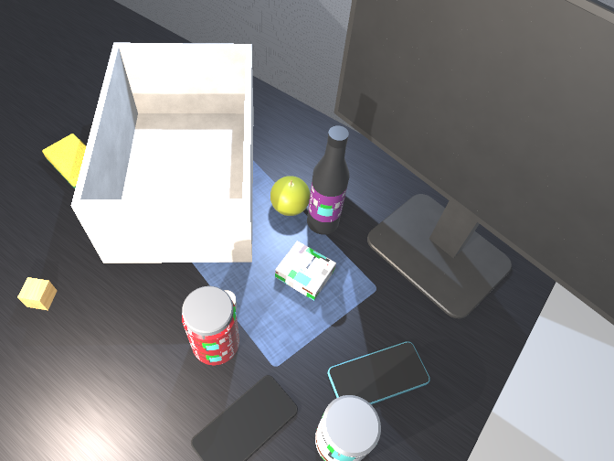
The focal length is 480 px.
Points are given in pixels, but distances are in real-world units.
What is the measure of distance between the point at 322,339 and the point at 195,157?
450 mm

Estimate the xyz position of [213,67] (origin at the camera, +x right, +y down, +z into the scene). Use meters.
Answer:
(-0.184, -0.320, 0.942)

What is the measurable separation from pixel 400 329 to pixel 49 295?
579mm

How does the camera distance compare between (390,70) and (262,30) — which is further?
(262,30)

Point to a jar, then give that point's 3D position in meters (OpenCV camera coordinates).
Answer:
[211,325], at (-0.128, 0.127, 0.642)

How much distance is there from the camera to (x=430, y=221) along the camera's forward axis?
917 mm

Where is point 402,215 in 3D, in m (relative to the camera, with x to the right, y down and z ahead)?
(0.179, -0.028, 0.920)

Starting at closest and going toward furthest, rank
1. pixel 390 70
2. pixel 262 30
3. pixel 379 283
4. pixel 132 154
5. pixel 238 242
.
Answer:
pixel 390 70 → pixel 238 242 → pixel 379 283 → pixel 132 154 → pixel 262 30

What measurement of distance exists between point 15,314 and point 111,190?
0.834 feet

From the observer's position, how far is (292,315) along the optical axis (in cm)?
80.3

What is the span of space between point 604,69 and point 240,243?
537 mm

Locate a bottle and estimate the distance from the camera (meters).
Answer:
(329, 184), 0.776 meters

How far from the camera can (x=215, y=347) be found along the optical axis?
0.677m

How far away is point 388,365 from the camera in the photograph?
76.1cm

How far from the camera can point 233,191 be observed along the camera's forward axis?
3.053ft

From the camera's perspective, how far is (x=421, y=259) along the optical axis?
2.855 feet

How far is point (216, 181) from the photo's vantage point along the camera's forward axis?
941 mm

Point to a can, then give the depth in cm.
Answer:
[347,430], 60.7 cm

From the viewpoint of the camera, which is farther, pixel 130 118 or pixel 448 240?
pixel 130 118

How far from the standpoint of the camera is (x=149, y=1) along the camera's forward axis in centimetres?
158.2

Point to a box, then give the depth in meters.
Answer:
[305, 270], 0.816 meters
